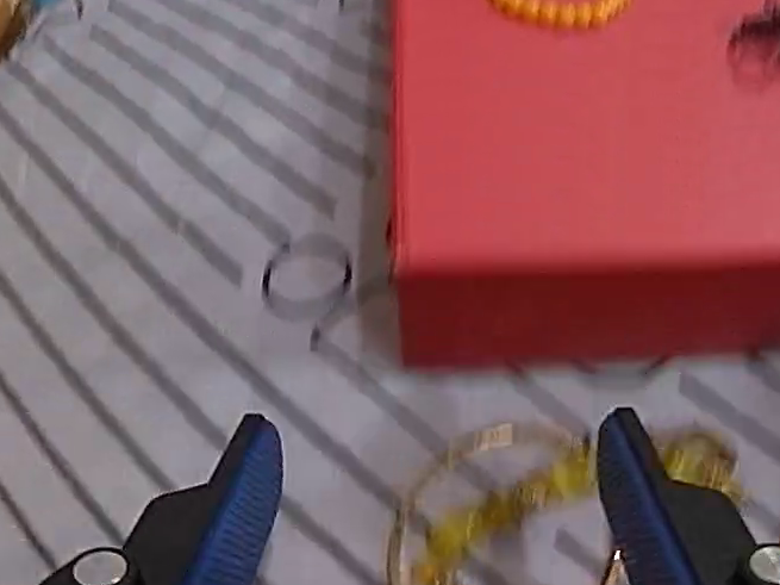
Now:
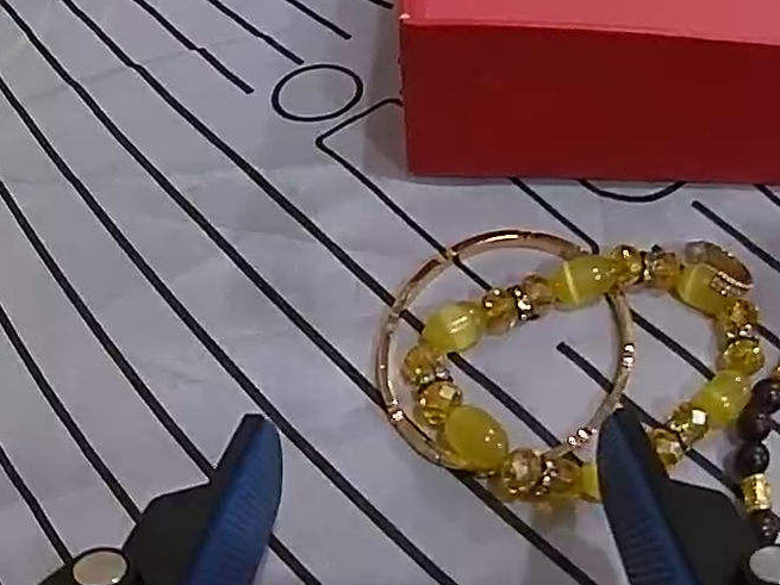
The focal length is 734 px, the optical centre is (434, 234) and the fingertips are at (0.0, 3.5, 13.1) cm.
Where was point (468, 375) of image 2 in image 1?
[475, 579]
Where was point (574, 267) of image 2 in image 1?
[568, 464]
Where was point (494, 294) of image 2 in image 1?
[495, 499]
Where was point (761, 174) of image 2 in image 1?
[748, 340]
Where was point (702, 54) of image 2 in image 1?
[690, 274]
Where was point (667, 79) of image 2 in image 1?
[656, 293]
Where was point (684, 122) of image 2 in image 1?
[669, 311]
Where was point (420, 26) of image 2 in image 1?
[409, 265]
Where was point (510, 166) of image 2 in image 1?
[503, 354]
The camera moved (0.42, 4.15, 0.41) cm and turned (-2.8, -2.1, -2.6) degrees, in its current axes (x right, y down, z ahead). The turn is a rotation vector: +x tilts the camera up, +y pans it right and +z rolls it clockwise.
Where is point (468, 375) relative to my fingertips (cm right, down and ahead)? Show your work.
In image 1: (475, 579)
Lens distortion: too large to triangulate
Depth by eye ≈ 15.9 cm
Right of the camera = (x - centre x) * depth / focal length = (468 - 434) * 15.9 / 734 = 0.7 cm
Down from the camera = (y - centre y) * depth / focal length = (375 - 234) * 15.9 / 734 = 3.1 cm
From the fingertips = (right, down, depth) - fingertips = (0.7, 3.1, 15.9) - (0.0, 3.5, 13.1) = (0.7, -0.4, 2.8) cm
Between the fingers? no
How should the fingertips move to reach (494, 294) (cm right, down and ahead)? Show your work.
In image 1: (495, 499)
Lens distortion: small
With the camera's turn undone = (495, 499) rotated by (2.8, 2.1, 2.6) degrees = (510, 463)
Parallax in y = 463 - 294 = 169 px
Pixels from centre = 463 - 234 = 229 px
Depth = (focal length * move down - pixels from centre * move ahead) / parallax = (734 * 4.15 - 229 * 0.41) / 169 = (3046.1 - 93.89) / 169 = 2952.21 / 169 = 17.5 cm
Right of the camera = (x - centre x) * depth / focal length = (494 - 434) * 17.5 / 734 = 1.4 cm
Down from the camera = (y - centre y) * depth / focal length = (294 - 234) * 17.5 / 734 = 1.4 cm
From the fingertips = (right, down, depth) - fingertips = (1.4, 1.4, 17.5) - (0.0, 3.5, 13.1) = (1.4, -2.1, 4.4) cm
Between the fingers? no
